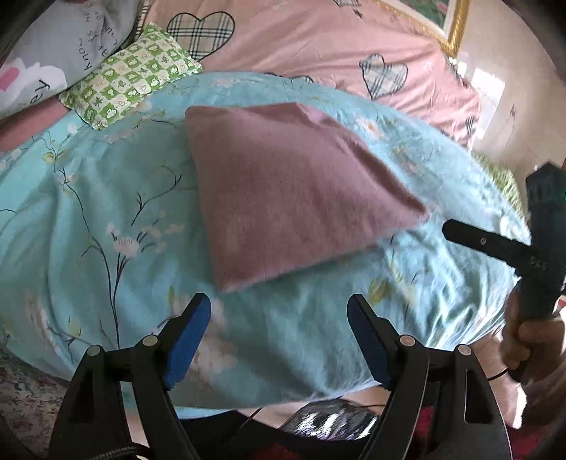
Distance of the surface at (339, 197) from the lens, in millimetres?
The estimated depth of the surface at (339, 197) from the camera is 205mm.

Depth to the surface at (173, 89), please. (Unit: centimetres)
The camera is separated from the surface at (173, 89) by 44.0cm.

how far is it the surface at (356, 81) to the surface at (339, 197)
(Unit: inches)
Straight-line distance, the surface at (356, 81) to the surface at (339, 197): 25.6in.

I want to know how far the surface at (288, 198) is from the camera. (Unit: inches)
Along the camera's viewing axis, the surface at (288, 198) is 7.5in out.

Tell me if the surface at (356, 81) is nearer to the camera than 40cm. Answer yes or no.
no

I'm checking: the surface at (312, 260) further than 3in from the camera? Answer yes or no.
yes

